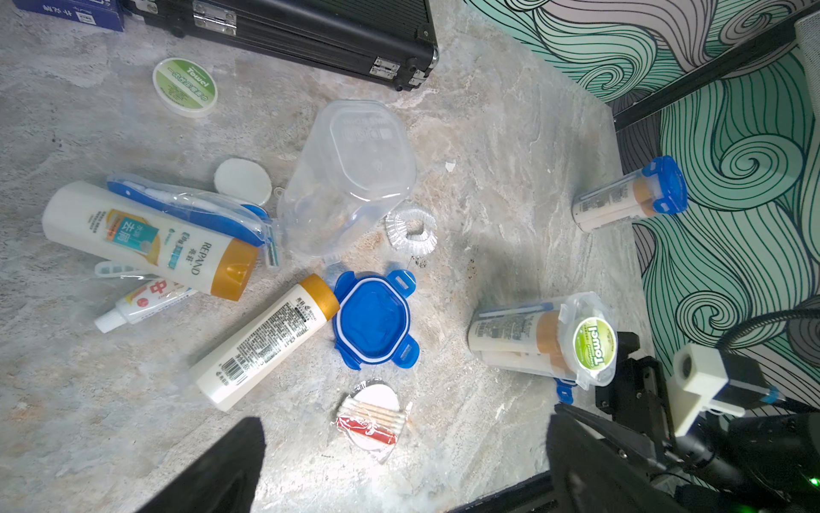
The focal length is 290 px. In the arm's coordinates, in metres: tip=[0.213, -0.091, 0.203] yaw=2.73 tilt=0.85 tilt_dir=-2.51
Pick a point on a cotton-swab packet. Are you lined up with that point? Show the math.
Cotton-swab packet: pixel (373, 419)
Where the gripper would land if lowered vertically: (295, 369)
Offset right in the picture ≈ 0.077 m
Offset up in the picture ≈ -0.048 m
Picture right, in the arm's axes = (cos(yaw), sin(yaw)) = (cos(2.73), sin(2.73)) = (-0.916, 0.400)
Picture up, in the arm's axes = (-sin(yaw), cos(yaw)) = (-0.400, -0.916)
Move = offset right × picture right + offset up × picture up = 0.077 × (-0.916, 0.400) + (-0.048) × (-0.400, -0.916) = (-0.051, 0.075) m
Goal = tip + move = (0.213, -0.091) + (-0.051, 0.075) = (0.162, -0.016) m
Length of the move = √((-0.051)² + 0.075²) = 0.091 m
Lined up (within 0.02 m)? 0.091 ≥ 0.02, so no
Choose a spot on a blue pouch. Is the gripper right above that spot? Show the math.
Blue pouch: pixel (190, 209)
Where the gripper would land if lowered vertically: (295, 369)
Offset right in the picture ≈ -0.090 m
Offset up in the picture ≈ 0.111 m
Picture right, in the arm's axes = (cos(yaw), sin(yaw)) = (cos(2.73), sin(2.73)) = (-0.916, 0.400)
Picture up, in the arm's axes = (-sin(yaw), cos(yaw)) = (-0.400, -0.916)
Move = offset right × picture right + offset up × picture up = -0.090 × (-0.916, 0.400) + 0.111 × (-0.400, -0.916) = (0.038, -0.138) m
Goal = tip + move = (0.213, -0.091) + (0.038, -0.138) = (0.251, -0.229) m
Length of the move = √(0.038² + (-0.138)²) = 0.143 m
Lined up (within 0.02 m)? 0.143 ≥ 0.02, so no
